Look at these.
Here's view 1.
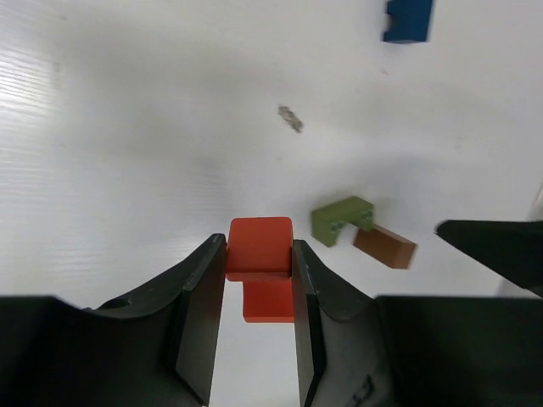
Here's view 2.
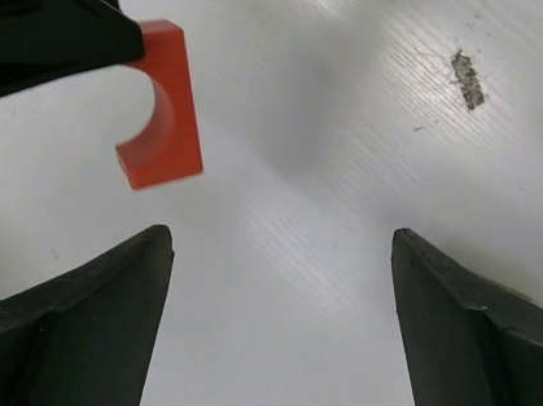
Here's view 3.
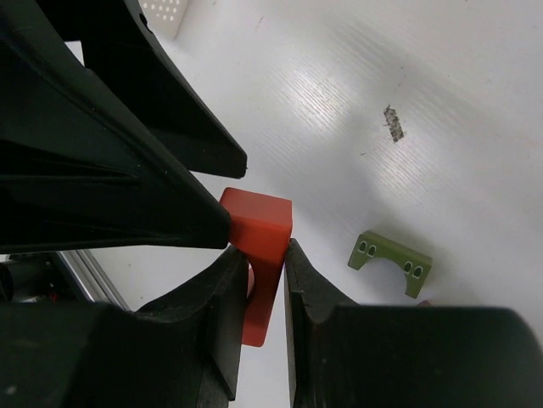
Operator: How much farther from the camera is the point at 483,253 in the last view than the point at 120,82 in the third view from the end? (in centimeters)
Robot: 4.2 cm
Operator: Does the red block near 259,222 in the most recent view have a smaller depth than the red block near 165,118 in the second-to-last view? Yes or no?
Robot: Yes
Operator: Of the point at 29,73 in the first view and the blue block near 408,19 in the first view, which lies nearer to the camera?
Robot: The point at 29,73 in the first view
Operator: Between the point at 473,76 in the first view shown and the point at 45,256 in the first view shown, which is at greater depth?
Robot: The point at 473,76 in the first view shown
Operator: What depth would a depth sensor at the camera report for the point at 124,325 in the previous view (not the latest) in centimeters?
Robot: 11.6 cm
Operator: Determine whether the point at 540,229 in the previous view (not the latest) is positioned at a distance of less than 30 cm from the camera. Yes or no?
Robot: Yes
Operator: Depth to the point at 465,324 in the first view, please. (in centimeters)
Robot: 3.2 cm
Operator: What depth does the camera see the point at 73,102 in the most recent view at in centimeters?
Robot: 8.8 cm
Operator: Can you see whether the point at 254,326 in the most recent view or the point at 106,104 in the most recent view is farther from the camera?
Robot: The point at 254,326 in the most recent view
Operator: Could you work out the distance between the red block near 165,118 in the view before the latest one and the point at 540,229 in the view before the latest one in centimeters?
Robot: 19.4 cm
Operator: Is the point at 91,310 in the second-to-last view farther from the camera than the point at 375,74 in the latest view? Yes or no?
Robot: No
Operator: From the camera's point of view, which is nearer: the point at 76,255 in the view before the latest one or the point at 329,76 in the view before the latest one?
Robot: The point at 329,76 in the view before the latest one
